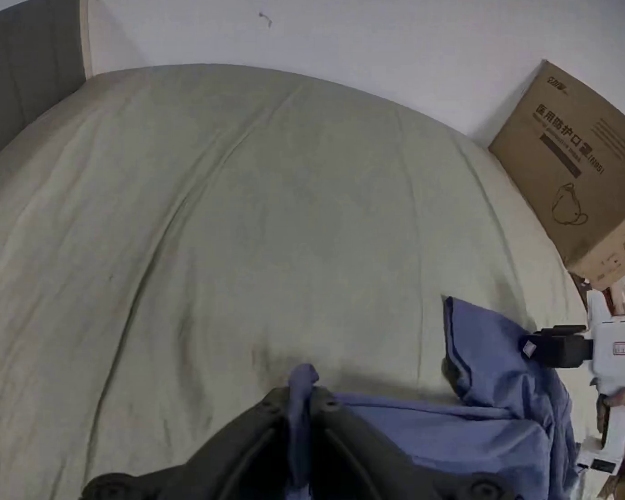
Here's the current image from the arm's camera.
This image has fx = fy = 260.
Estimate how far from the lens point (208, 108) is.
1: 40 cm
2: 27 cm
1
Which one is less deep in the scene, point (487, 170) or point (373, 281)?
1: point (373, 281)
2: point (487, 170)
1
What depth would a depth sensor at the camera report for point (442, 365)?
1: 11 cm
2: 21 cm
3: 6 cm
2
